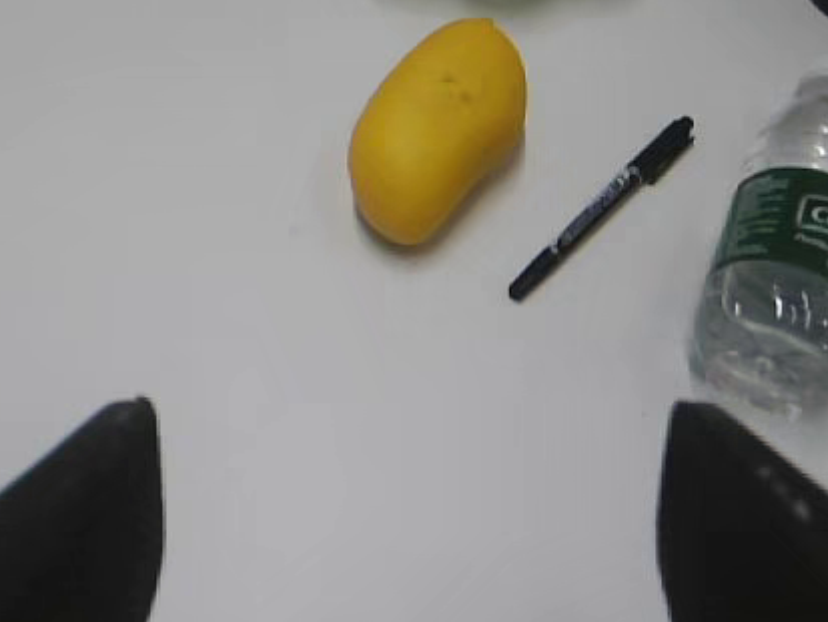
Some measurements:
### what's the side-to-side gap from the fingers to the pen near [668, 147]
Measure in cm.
Right by 13.3cm

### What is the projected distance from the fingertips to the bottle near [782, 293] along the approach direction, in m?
0.240m

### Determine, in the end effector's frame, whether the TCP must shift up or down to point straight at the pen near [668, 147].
Down

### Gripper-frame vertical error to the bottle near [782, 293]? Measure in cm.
Down by 8.9cm

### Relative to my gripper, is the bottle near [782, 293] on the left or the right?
Right

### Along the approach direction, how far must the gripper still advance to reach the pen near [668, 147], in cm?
36.1cm

